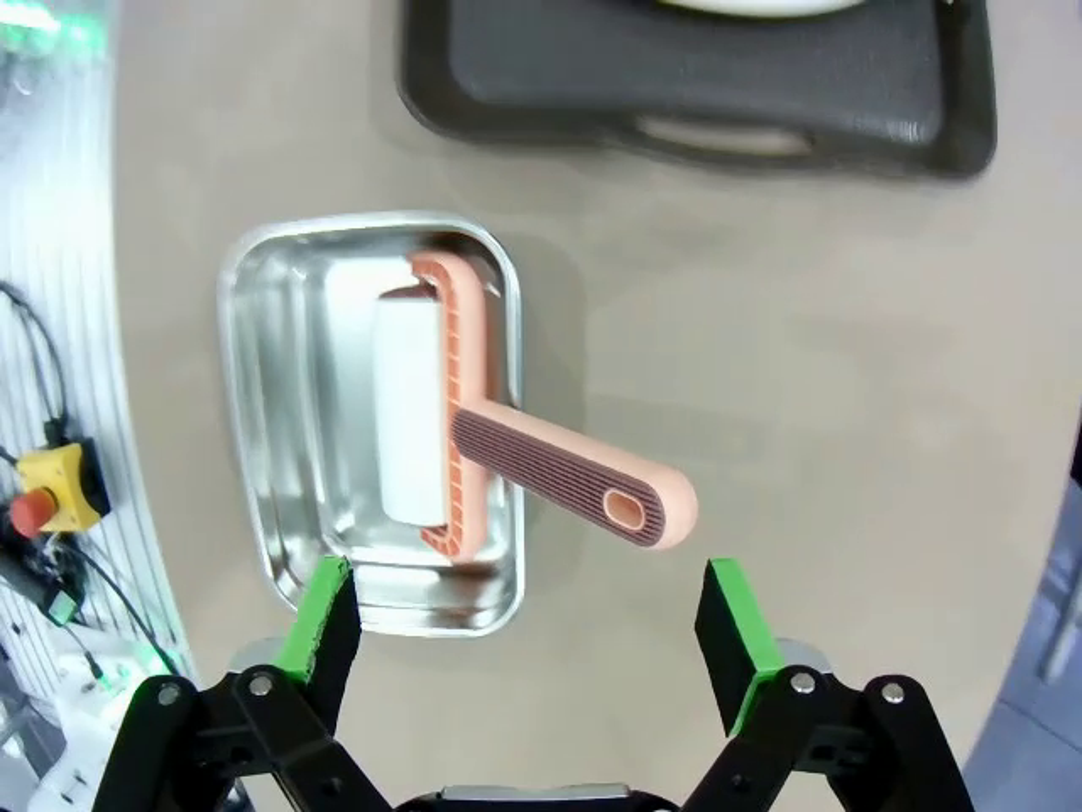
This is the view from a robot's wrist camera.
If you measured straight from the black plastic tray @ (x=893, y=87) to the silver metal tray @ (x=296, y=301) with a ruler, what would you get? About 322 millimetres.
